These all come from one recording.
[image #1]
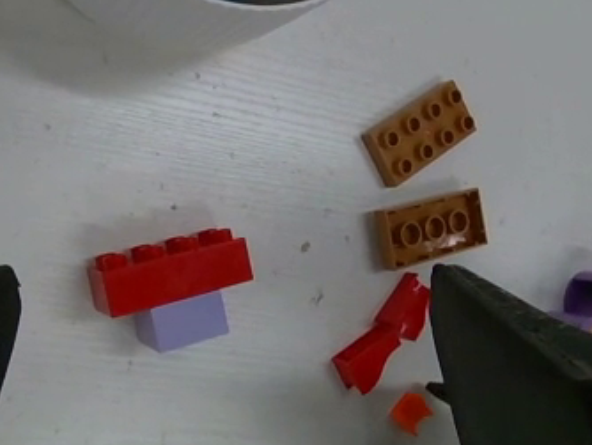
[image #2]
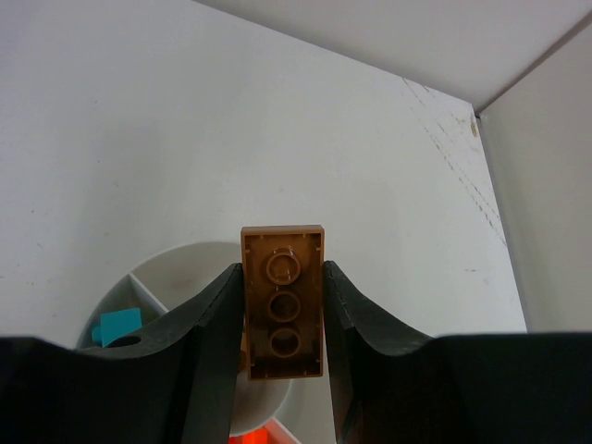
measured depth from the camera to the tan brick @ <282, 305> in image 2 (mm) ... 140
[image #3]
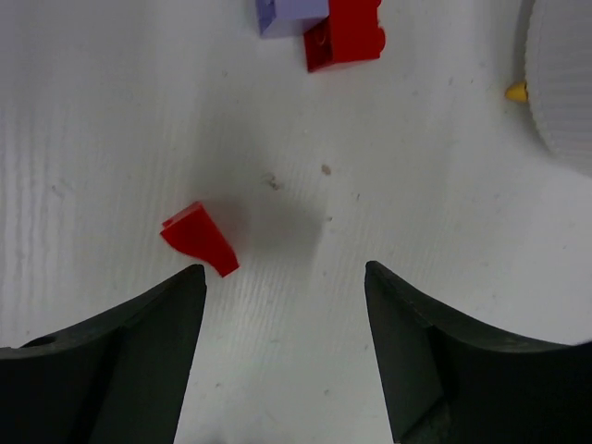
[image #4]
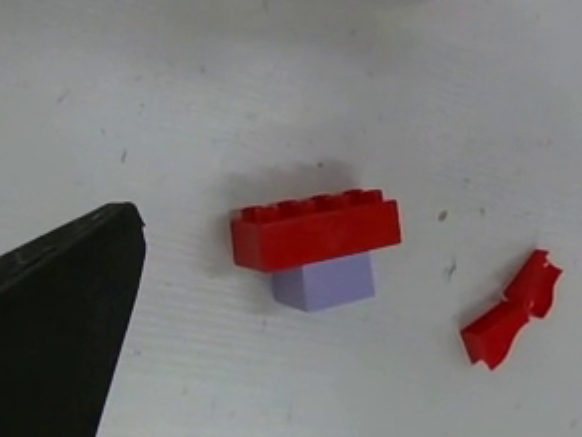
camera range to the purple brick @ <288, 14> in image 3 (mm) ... 124
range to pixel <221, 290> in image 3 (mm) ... 176
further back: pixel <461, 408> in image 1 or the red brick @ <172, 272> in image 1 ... red brick @ <172, 272> in image 1
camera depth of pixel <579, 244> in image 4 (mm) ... 416
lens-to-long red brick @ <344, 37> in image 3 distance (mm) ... 131
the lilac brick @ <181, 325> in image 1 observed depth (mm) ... 286
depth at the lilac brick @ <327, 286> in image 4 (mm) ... 321
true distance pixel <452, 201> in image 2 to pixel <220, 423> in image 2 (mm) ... 422
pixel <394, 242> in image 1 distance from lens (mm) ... 365
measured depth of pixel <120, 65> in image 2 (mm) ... 371
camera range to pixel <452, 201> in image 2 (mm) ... 452
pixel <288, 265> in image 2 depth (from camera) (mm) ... 137
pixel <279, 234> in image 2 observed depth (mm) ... 138
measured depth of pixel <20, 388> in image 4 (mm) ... 113
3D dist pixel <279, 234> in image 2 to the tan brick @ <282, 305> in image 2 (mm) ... 27
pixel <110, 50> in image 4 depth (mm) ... 309
